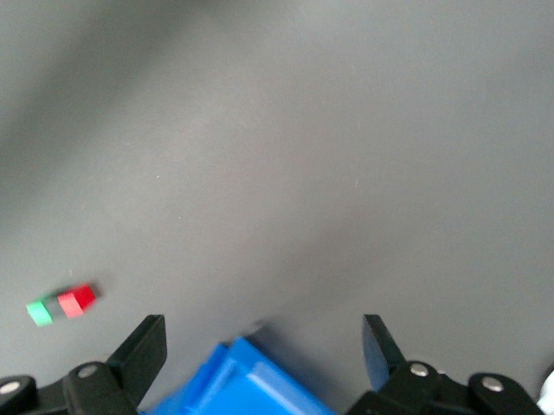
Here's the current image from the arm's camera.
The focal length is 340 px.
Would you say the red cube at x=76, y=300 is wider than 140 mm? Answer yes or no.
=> No
